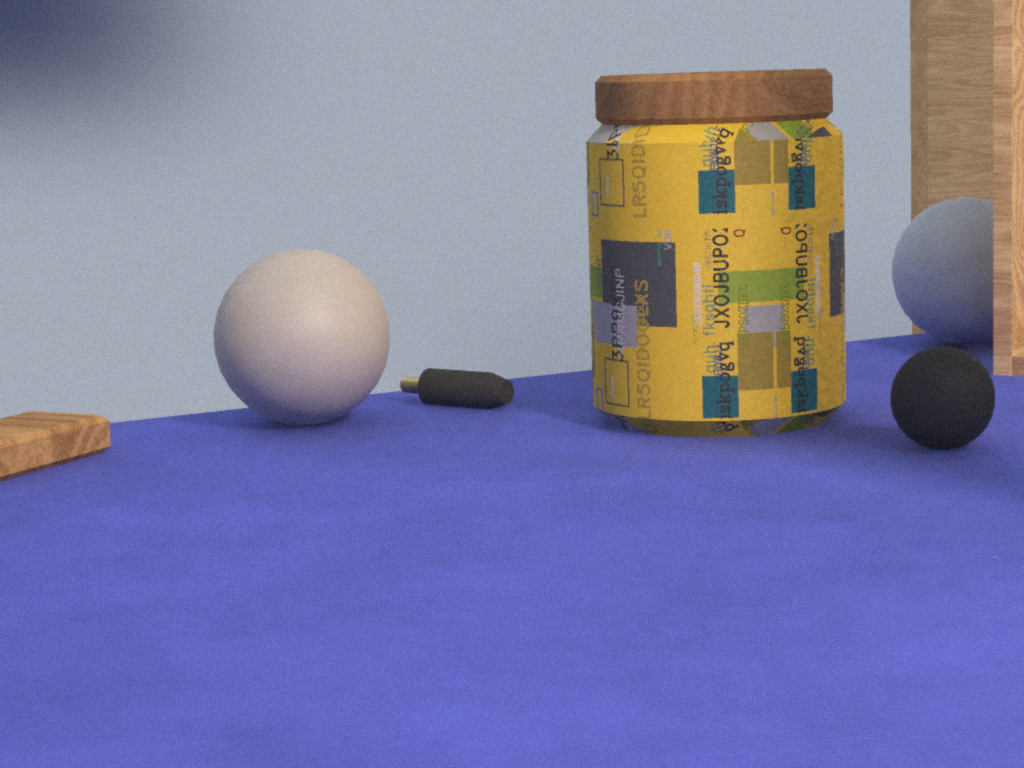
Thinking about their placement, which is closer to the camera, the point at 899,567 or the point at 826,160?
the point at 899,567

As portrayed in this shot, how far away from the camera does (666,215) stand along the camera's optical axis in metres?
0.65

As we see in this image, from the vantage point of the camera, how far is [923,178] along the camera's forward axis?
98.97 inches

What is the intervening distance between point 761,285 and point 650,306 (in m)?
0.03

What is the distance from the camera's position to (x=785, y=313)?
65.1 centimetres

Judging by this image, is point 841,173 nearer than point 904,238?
Yes

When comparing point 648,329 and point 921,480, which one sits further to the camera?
point 648,329

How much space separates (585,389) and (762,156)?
148 mm

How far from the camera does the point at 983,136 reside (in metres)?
2.54

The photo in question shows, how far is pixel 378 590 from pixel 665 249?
0.20m

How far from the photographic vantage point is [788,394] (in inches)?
25.77

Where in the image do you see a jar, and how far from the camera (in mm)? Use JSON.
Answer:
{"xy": [717, 252], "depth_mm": 644}

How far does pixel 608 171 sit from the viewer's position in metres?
0.66

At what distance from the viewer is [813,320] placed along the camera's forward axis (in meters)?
0.66

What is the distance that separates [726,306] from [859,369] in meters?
0.16

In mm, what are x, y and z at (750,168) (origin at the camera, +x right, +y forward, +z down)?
(70, 641, -63)

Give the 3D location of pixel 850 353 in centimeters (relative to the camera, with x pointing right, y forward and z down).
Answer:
(12.9, 83.3, -1.2)

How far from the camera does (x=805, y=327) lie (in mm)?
655
